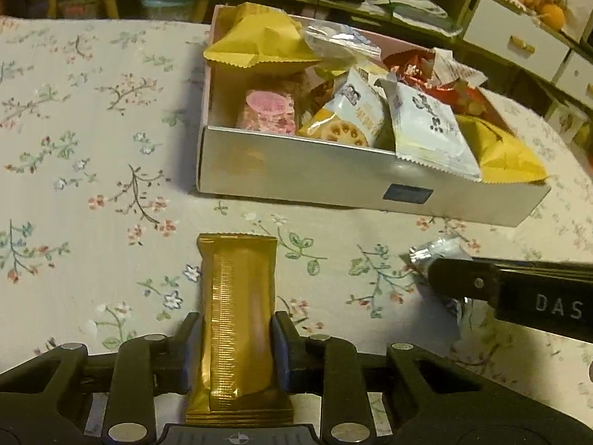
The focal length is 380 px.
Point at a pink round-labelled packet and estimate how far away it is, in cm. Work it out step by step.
Location: (268, 110)
Edges: (243, 108), (294, 115)
Size in pixels = √((294 - 243)² + (115 - 108)²) = 51 px
True size ≈ 3.2 cm
Depth = focal length × true size / size in pixels = 380 × 3.2 / 51 = 23.8 cm
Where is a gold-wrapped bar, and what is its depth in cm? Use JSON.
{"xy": [237, 311], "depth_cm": 15.0}
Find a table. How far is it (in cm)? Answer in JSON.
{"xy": [11, 184], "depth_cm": 20.5}
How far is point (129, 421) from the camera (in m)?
0.063
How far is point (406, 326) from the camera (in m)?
0.181
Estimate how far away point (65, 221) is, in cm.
19.5
